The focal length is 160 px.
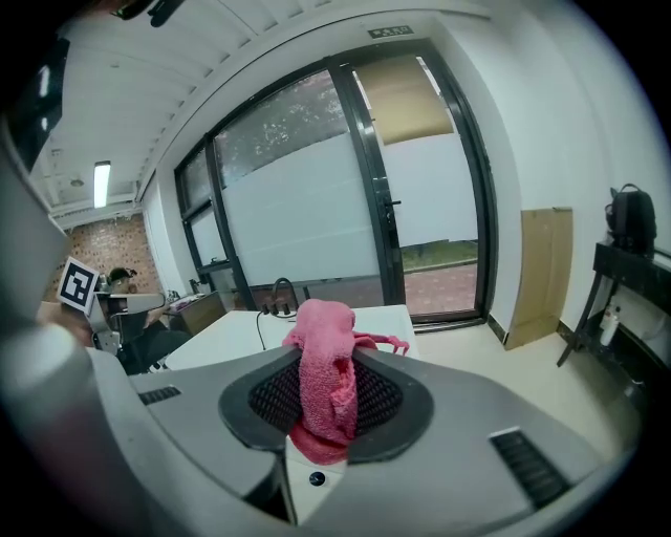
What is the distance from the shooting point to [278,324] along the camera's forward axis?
40.75 inches

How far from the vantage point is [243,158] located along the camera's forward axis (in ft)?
4.130

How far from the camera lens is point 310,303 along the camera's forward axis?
0.107 meters

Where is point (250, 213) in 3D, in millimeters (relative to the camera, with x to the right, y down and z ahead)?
(-822, -546, 1414)

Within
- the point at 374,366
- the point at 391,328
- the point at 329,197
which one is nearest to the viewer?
the point at 374,366

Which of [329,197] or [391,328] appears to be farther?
[329,197]

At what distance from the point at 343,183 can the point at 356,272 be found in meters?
0.733

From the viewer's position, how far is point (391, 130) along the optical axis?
0.924 meters

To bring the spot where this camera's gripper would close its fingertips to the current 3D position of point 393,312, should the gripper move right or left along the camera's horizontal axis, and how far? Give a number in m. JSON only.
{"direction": "right", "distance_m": 0.332}

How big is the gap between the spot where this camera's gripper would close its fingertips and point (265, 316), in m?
1.110

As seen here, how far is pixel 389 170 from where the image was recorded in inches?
40.67

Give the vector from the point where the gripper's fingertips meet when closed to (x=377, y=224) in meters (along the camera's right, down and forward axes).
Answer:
(0.340, -0.380, 1.032)

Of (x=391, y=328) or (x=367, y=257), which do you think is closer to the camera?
(x=391, y=328)

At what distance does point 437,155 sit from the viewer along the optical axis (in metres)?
0.896

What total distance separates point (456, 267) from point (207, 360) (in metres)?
2.088

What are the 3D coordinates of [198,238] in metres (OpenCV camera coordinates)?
(-1.779, -0.397, 1.705)

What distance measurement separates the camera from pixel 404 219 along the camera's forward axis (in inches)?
44.10

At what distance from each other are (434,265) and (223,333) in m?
1.779

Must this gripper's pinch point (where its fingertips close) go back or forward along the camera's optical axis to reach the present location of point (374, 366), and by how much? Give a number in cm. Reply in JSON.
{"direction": "back", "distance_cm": 2.9}

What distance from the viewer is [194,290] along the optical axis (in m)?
1.387

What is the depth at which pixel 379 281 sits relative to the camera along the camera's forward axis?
1321 millimetres

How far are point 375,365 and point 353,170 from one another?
129.5cm

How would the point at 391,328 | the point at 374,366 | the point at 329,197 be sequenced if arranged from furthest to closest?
the point at 329,197
the point at 391,328
the point at 374,366

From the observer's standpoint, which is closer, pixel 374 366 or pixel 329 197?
pixel 374 366

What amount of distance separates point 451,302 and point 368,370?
5.340ft

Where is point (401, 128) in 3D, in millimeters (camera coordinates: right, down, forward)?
(505, -1048, 900)

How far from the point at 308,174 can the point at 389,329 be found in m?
1.270
